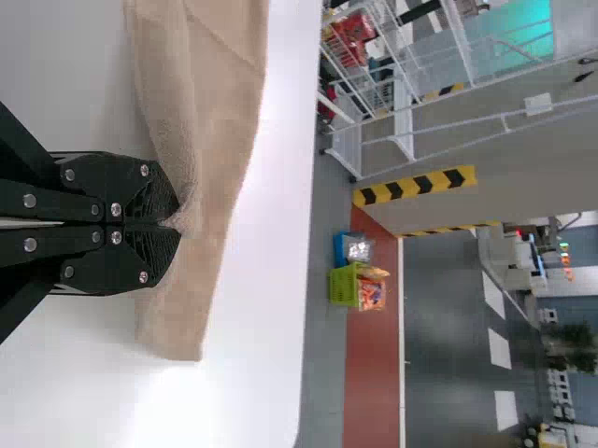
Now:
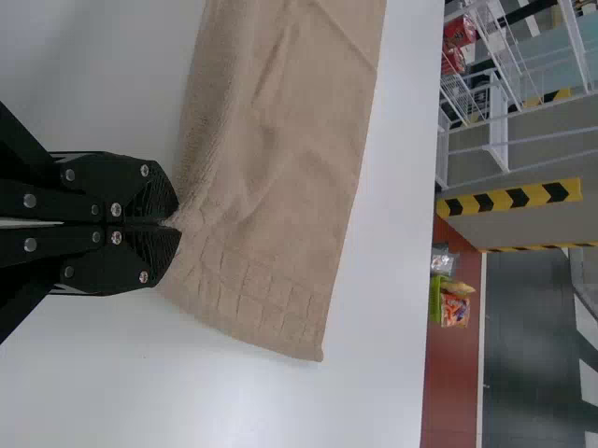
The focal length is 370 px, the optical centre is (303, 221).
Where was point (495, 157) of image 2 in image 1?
[401, 147]
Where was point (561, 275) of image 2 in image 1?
[470, 254]
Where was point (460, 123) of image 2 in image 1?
[368, 115]
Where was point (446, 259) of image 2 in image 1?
[362, 246]
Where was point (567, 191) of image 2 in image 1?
[463, 177]
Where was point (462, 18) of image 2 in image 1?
[359, 12]
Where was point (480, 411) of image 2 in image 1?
[402, 386]
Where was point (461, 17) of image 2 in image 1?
[359, 11]
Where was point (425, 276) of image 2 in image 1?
[302, 262]
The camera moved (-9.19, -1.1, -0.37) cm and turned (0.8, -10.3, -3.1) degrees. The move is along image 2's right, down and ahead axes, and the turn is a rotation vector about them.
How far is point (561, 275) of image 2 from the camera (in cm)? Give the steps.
Same point in image 1: (470, 254)
Lens distortion: small
With the camera's turn undone = (470, 254) rotated by (-0.8, 10.3, 3.1) degrees = (556, 275)
Disparity in x = 556 - 561 = -5 px, too small to triangulate
Depth by eye ≈ 498.1 cm
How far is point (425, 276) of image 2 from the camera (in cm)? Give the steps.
Same point in image 1: (302, 262)
Lens distortion: small
With the camera's turn undone = (302, 262) rotated by (-0.8, 10.3, 3.1) degrees = (367, 270)
Disparity in x = 367 - 425 = -58 px
Pixels from centre = 367 - 303 = 64 px
Depth = (focal length · move right - pixels from centre · move ahead) / disparity = (370 · (-9.19) - 64 · (-0.37)) / (-58) = (-3400.3 - (-23.68)) / (-58) = -3376.62 / (-58) = 58.2 cm
